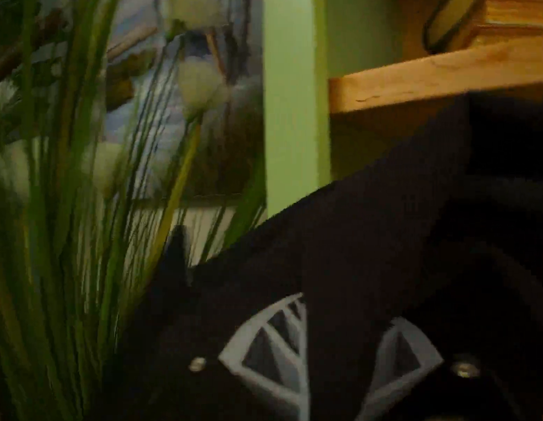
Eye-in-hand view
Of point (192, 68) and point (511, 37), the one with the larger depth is point (192, 68).
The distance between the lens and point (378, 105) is 9.4 inches.
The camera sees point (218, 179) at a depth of 28.1 inches.
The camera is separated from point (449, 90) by 8.0 inches.
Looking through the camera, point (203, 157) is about 29.2 inches away.
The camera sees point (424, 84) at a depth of 8.4 inches.
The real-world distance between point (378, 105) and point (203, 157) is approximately 21.7 inches.
